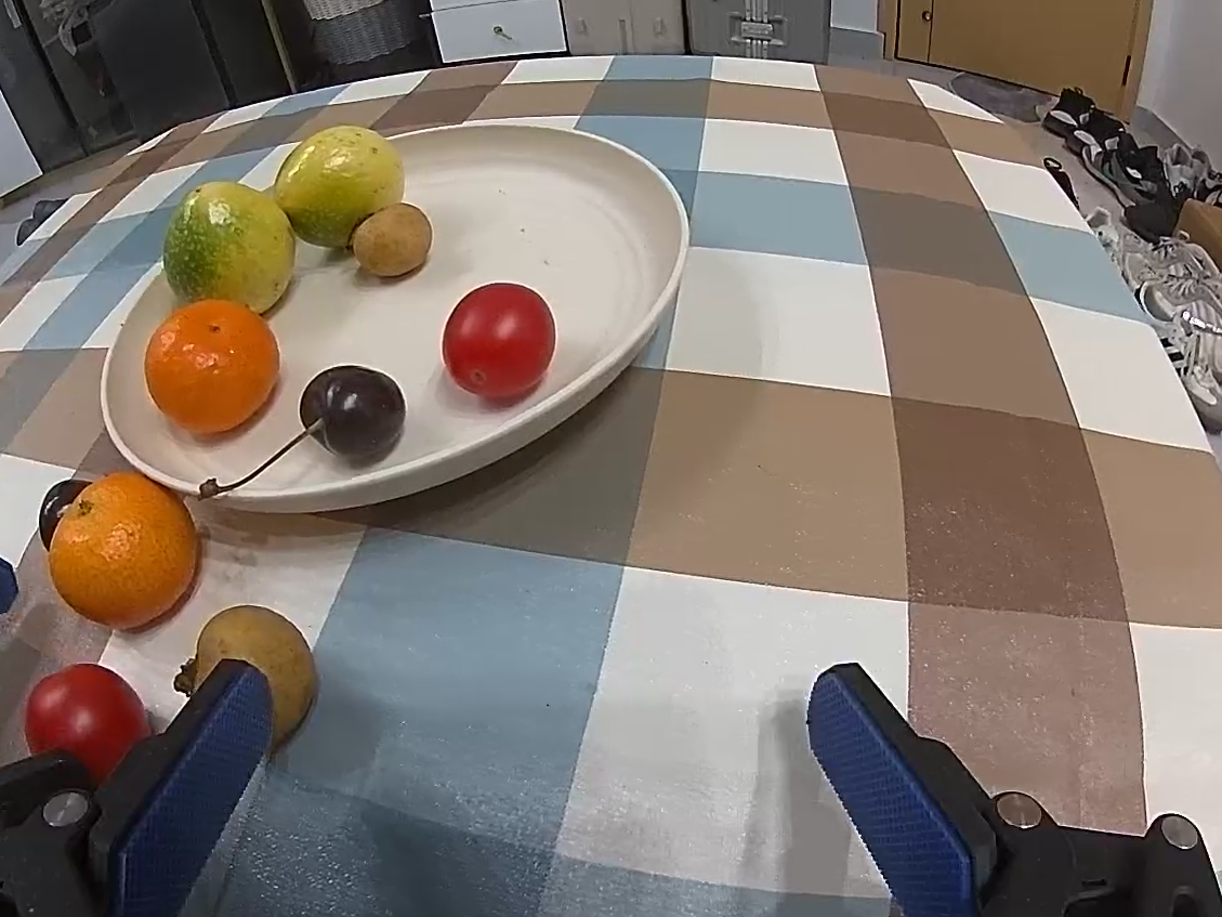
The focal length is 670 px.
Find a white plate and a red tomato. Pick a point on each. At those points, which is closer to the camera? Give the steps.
White plate: at (564, 214), depth ≈ 23.2 cm
Red tomato: at (498, 341), depth ≈ 16.1 cm
Compare the depths: 16.1 < 23.2
Closer to the camera: red tomato
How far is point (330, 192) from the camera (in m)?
0.21
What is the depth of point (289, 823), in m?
0.12
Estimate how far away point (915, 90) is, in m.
0.31
